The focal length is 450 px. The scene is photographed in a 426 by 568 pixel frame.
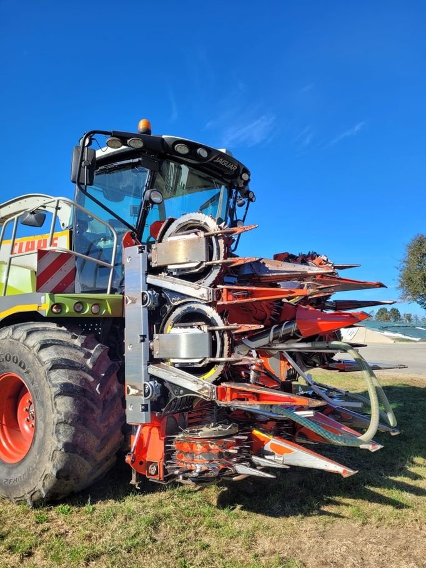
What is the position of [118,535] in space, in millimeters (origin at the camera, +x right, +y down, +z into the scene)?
(-594, 1583, 2828)

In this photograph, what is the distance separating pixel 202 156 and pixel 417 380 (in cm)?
796

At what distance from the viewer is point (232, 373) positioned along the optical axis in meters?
3.48

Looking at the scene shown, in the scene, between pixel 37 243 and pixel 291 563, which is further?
pixel 37 243

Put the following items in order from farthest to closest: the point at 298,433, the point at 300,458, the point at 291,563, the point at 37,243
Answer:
the point at 37,243 → the point at 298,433 → the point at 300,458 → the point at 291,563

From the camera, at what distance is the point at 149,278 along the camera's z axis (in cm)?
350

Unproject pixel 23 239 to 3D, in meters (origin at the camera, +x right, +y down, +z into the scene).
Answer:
(-2.16, -0.50, 5.13)

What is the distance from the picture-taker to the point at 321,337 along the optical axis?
432 centimetres

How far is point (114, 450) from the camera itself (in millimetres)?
3404

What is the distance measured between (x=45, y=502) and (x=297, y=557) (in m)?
1.80

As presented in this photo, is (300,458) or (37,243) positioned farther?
(37,243)

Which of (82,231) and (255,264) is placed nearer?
(255,264)

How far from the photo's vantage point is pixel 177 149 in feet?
14.1

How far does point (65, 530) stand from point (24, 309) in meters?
1.72

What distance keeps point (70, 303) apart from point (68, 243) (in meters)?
1.20

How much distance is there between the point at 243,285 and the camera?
3533 millimetres

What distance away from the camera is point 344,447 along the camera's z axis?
16.6 ft

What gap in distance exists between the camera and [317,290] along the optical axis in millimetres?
3643

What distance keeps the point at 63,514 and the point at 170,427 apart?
36.6 inches

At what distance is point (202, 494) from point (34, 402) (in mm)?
1479

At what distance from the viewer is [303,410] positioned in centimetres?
338

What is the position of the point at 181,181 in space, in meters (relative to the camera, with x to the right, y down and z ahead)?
(-0.33, -1.07, 4.68)

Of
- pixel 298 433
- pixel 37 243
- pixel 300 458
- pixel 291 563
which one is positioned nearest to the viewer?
pixel 291 563
